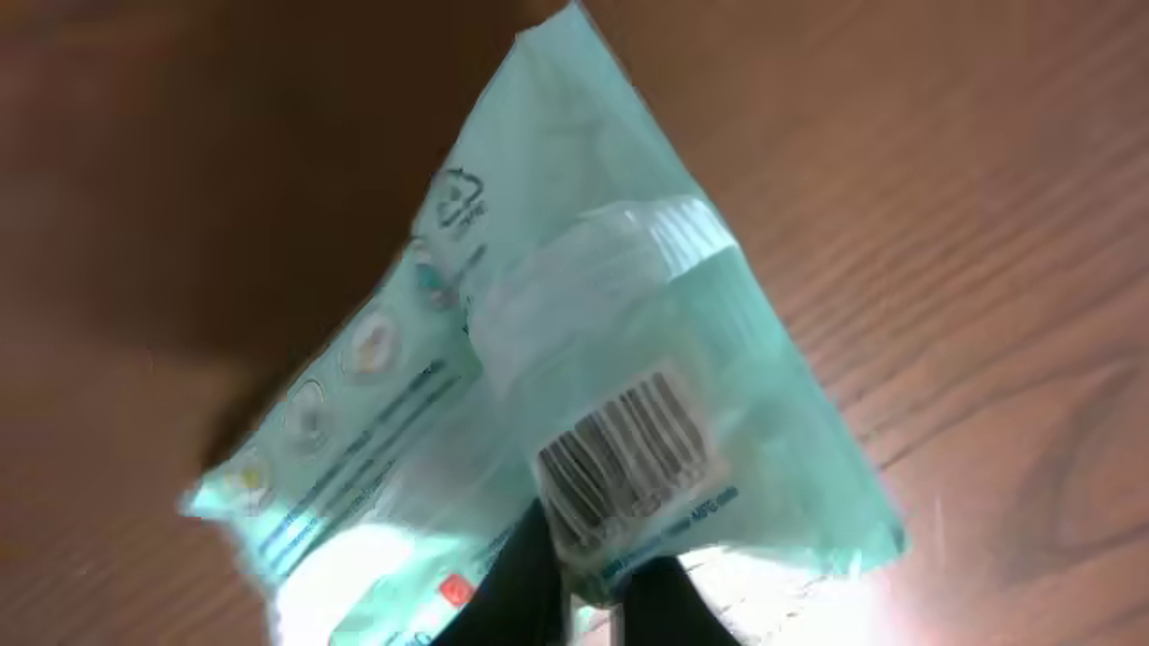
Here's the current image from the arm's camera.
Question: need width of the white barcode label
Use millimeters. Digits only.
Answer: 15

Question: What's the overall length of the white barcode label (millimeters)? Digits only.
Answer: 23

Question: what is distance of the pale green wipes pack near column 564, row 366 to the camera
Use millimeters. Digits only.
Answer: 78

